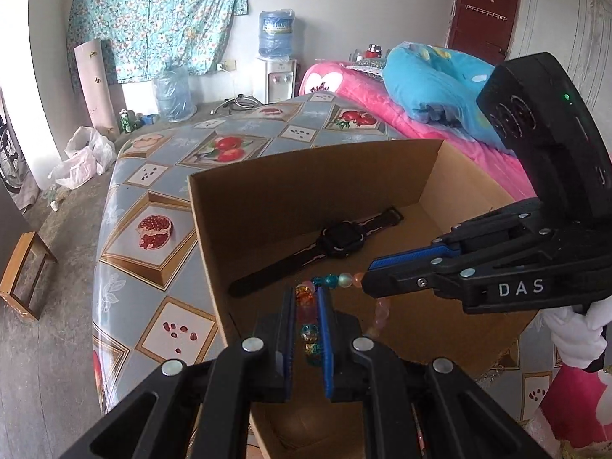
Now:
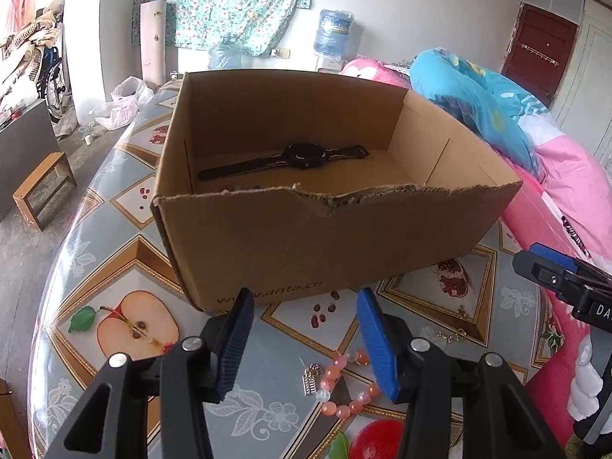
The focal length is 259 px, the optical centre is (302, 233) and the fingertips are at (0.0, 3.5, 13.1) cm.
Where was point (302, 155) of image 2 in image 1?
[340, 245]
